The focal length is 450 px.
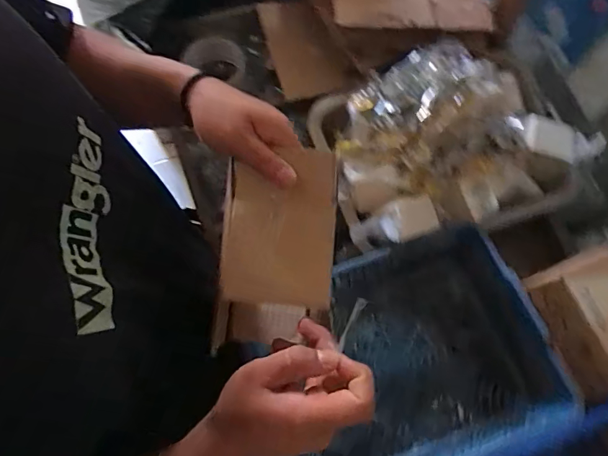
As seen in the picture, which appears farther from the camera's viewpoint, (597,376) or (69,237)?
(597,376)

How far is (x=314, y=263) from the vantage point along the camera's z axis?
341 mm

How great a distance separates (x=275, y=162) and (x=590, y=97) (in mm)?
453

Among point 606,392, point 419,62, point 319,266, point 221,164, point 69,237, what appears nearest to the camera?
point 69,237

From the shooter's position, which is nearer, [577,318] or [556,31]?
[577,318]

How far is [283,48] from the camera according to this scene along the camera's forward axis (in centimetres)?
65.1

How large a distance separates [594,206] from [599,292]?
21.0 centimetres

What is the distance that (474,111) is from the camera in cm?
54.3

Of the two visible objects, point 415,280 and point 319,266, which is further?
point 415,280

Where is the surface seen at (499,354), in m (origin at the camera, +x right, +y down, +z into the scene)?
(0.231, 0.150, 0.535)

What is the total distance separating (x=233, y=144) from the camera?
0.336 metres

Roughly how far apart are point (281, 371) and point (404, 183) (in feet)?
1.033

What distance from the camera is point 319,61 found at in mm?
646

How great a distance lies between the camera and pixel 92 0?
594 mm

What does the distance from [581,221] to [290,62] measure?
45.1cm

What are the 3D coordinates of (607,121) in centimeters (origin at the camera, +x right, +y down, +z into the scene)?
(37.0, -13.1, 55.1)

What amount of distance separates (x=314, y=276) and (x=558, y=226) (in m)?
0.432

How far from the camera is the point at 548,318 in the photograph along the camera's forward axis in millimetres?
454

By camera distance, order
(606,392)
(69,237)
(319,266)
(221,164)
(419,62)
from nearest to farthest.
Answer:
(69,237) → (319,266) → (606,392) → (419,62) → (221,164)

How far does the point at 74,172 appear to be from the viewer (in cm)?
25.9

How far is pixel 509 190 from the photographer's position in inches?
22.89

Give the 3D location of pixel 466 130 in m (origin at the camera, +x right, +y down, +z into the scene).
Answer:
(0.198, -0.119, 0.552)
